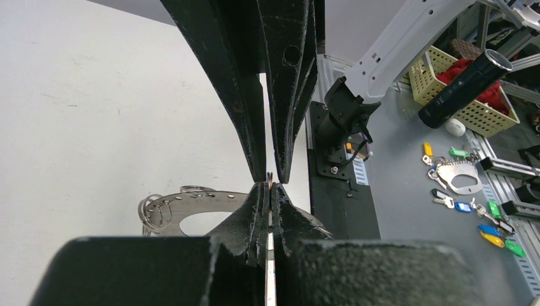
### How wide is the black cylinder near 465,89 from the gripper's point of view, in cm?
roughly 6.6 cm

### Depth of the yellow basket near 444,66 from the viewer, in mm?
roughly 869 mm

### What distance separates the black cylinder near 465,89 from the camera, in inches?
roughly 25.4 in

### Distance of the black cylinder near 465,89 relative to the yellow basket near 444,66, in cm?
roughly 27.2 cm

